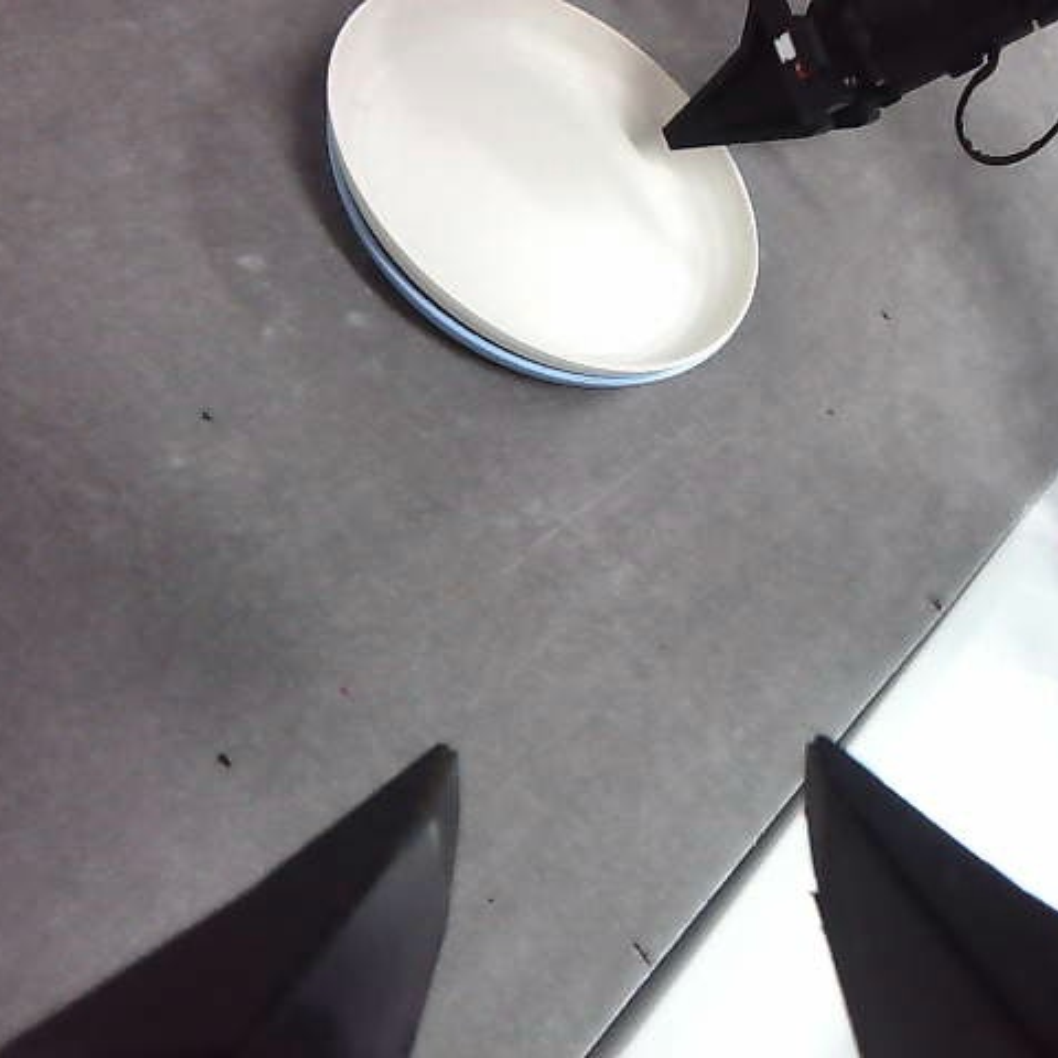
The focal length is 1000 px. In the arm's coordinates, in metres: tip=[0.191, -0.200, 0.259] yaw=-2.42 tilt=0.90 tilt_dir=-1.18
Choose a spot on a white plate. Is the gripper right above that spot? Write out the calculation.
White plate: pixel (510, 164)
Spot straight below the gripper: (354, 944)
Gap right in the image: about 0.025 m
Gap up in the image: about 0.331 m
Image right, in the arm's axes = (cos(yaw), sin(yaw)) = (cos(-2.42), sin(-2.42)) = (-0.751, -0.661)
Image up, in the arm's axes = (-sin(yaw), cos(yaw)) = (0.661, -0.751)
Move = gap right * image right + gap up * image up = 0.025 * (-0.751, -0.661) + 0.331 * (0.661, -0.751) = (0.200, -0.265) m
Target = tip + move = (0.191, -0.200) + (0.200, -0.265) = (0.391, -0.465) m
Length of the move = sqrt(0.200^2 + (-0.265)^2) = 0.332 m
Lined up (within 0.02 m)? 0.332 >= 0.02, so no
